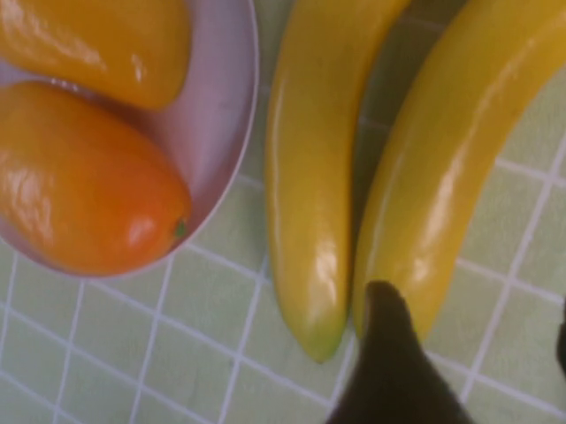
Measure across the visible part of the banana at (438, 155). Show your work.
Physical span ≈ 3.5 cm
Edges: (391, 132), (485, 179)
Span in the image = √((485 − 391)² + (179 − 132)²) = 105 px
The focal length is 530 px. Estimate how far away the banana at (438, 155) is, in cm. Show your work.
Depth = focal length × physical span ÷ span in the image = 530 × 3.5 ÷ 105 = 17.7 cm
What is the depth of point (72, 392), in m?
0.288
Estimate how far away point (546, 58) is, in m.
0.163
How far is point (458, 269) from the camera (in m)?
0.208
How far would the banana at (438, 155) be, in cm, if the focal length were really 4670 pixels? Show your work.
Depth = focal length × physical span ÷ span in the image = 4670 × 3.5 ÷ 105 = 155.7 cm
